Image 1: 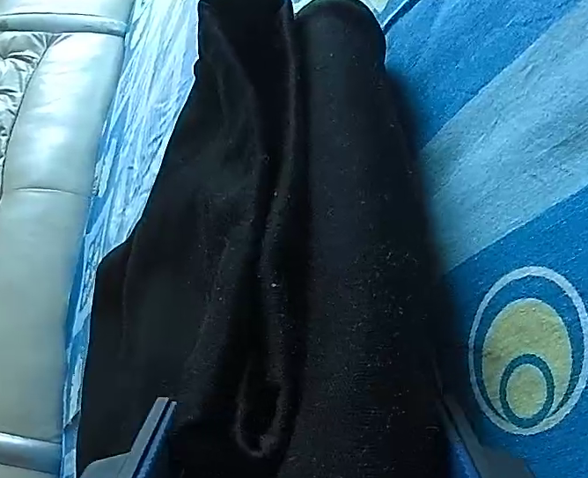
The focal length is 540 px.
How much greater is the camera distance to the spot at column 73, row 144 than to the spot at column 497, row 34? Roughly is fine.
About 120 cm.
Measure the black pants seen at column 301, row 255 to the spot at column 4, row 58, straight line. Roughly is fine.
About 170 cm.
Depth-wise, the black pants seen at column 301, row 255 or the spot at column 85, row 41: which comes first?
The black pants seen at column 301, row 255.
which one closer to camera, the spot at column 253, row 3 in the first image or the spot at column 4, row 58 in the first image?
The spot at column 253, row 3 in the first image.
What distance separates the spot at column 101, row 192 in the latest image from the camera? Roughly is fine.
About 116 cm.
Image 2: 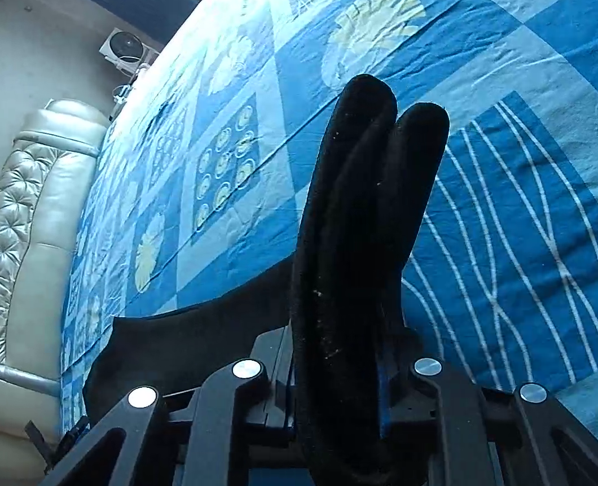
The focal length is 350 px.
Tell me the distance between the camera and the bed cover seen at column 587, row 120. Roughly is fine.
About 13 cm.
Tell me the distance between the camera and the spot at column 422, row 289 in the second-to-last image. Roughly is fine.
About 12 cm.
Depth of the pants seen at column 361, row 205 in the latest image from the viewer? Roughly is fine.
About 9 cm.
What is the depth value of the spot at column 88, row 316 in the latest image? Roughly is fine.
About 87 cm.
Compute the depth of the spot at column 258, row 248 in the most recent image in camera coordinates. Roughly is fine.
About 31 cm.
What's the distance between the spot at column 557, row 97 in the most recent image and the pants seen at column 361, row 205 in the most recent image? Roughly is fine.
About 16 cm.
